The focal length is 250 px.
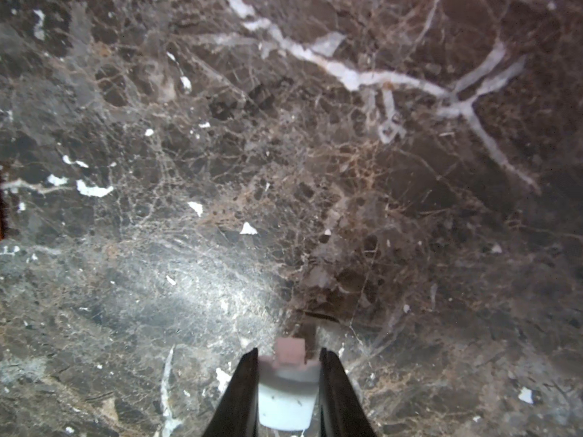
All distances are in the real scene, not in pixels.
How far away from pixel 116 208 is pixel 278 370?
0.368 feet

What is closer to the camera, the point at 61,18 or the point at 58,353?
the point at 61,18

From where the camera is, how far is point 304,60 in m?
0.109

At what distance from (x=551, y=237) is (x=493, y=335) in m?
0.047

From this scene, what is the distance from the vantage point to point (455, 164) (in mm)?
106

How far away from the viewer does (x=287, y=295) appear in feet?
0.401

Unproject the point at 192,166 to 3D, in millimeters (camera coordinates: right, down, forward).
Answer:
(-49, -24, 120)

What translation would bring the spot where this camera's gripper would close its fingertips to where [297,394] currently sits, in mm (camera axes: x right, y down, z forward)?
(5, 10, -1)

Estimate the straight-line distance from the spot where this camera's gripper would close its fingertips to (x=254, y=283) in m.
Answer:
0.041

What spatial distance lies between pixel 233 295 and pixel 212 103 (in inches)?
3.49

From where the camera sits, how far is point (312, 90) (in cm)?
10.9

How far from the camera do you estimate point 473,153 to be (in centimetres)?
10.5

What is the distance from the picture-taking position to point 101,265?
5.24 inches

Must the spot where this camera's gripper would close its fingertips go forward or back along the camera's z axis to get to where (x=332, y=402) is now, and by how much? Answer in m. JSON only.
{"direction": "back", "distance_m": 0.027}

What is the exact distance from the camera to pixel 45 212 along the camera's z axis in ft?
0.437

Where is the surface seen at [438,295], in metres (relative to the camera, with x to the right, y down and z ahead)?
(0.068, 0.033, 0.114)

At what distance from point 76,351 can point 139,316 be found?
0.167 ft

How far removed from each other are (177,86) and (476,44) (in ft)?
0.419

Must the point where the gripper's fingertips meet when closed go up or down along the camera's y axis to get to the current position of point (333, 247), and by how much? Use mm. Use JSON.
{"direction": "up", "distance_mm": 40}

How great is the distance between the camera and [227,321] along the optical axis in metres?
0.128

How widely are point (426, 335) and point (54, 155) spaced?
0.683 feet

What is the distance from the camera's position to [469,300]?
0.112m

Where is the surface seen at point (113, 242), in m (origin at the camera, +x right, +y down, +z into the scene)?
(-0.097, 0.012, 0.130)

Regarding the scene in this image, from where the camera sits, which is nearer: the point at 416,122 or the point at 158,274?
the point at 416,122
